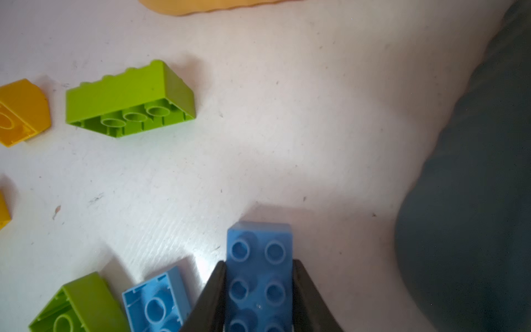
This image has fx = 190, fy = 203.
the studs-up green brick located at (139, 100) → the blue lego located at (259, 242) length: 9.0 centimetres
the studs-up green brick located at (139, 100) real width: 4.0 centimetres
the blue lego located at (259, 242) camera range: 8.5 centimetres
